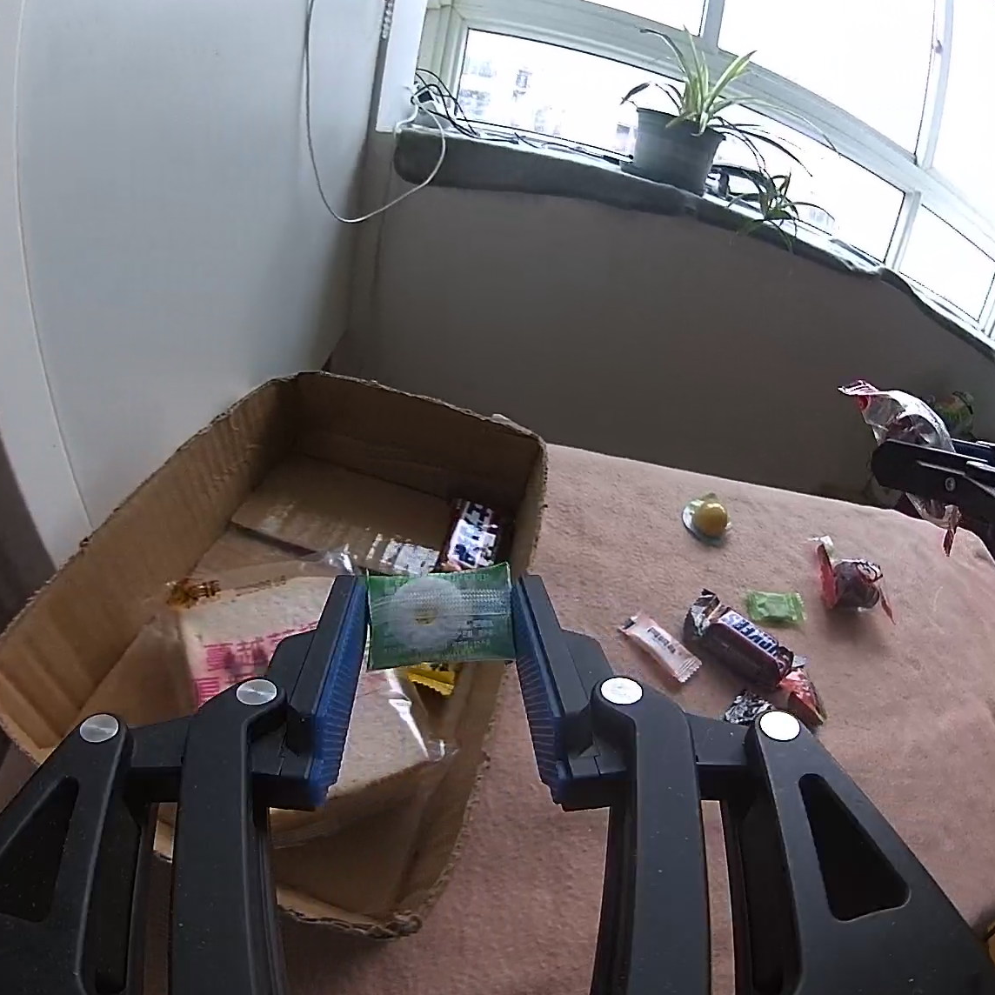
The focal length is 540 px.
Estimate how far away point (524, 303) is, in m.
0.77
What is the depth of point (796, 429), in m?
0.84
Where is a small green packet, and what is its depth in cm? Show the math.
Location: (431, 618)
Opposite edges: (435, 573), (441, 662)
Apparent span = sqrt((441 - 435)**2 + (662 - 573)**2) = 89 px
Physical span ~ 2.0 cm
Depth = focal length * physical span / apparent span = 540 * 2.0 / 89 = 12.1 cm
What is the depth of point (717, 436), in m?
0.86
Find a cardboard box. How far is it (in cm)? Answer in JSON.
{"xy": [369, 878], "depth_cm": 14.9}
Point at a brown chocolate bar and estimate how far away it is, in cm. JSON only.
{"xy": [717, 630], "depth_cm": 26.0}
